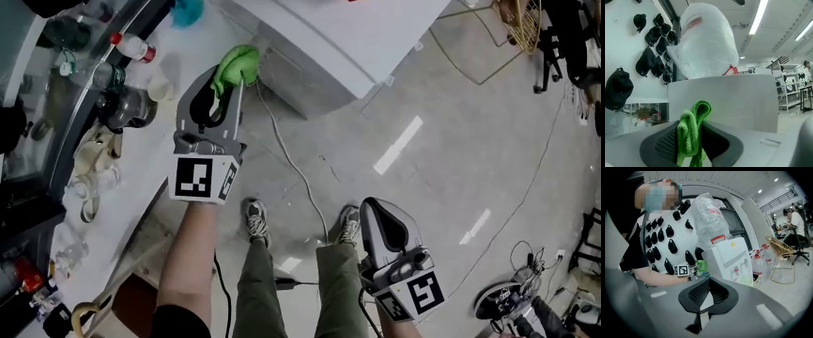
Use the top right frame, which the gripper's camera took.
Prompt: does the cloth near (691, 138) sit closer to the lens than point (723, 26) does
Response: Yep.

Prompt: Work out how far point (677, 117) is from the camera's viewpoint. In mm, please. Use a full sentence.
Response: Point (677, 117) sits 148 millimetres from the camera.

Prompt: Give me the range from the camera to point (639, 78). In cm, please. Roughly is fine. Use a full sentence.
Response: Along the camera's viewing axis, point (639, 78) is 40 centimetres out.

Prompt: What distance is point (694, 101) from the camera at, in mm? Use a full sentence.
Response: The estimated depth of point (694, 101) from the camera is 156 millimetres.

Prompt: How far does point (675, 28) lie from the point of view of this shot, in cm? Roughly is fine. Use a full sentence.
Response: Point (675, 28) appears at a camera distance of 111 centimetres.

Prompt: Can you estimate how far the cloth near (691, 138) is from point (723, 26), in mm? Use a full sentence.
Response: From point (723, 26) to the cloth near (691, 138) it is 345 millimetres.

